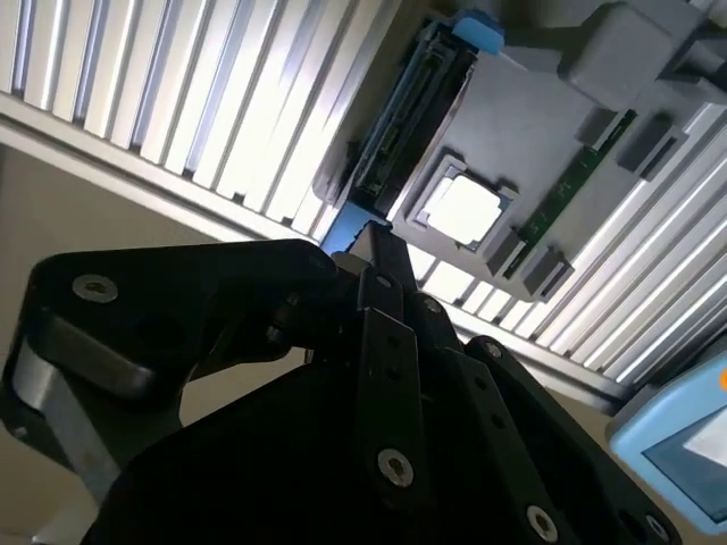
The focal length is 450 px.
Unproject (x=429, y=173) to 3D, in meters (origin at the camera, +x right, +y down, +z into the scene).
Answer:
(0.049, -0.069, 0.320)

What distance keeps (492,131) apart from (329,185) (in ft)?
0.39

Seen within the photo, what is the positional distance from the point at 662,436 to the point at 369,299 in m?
0.41

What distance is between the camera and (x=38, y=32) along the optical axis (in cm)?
29.8

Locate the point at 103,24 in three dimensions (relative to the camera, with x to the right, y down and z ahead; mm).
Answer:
(-171, -163, 295)

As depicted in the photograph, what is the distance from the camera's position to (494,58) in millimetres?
283

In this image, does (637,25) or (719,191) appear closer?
(637,25)

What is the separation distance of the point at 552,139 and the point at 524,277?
0.352 feet

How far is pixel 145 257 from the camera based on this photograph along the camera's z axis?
86 mm

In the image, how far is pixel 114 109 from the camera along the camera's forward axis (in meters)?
0.32

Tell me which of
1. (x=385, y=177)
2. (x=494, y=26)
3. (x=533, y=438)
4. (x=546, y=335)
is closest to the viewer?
(x=533, y=438)

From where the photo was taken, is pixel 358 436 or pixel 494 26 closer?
pixel 358 436

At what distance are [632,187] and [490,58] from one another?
0.14 metres

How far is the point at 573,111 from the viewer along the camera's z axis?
0.30m

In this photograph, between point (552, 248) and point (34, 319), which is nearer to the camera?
point (34, 319)

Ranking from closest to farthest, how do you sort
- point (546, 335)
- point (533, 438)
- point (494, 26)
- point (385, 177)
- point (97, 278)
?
point (97, 278)
point (533, 438)
point (494, 26)
point (385, 177)
point (546, 335)

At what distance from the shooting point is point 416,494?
64 millimetres

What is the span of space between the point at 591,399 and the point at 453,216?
24.9 cm

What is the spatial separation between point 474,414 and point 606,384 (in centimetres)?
40.6

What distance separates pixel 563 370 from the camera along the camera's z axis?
1.367 feet

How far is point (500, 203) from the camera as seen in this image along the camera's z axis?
1.070 feet

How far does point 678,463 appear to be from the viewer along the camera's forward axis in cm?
41.9

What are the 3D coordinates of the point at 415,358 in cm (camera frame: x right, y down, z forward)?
(1.1, 1.8, 9.4)
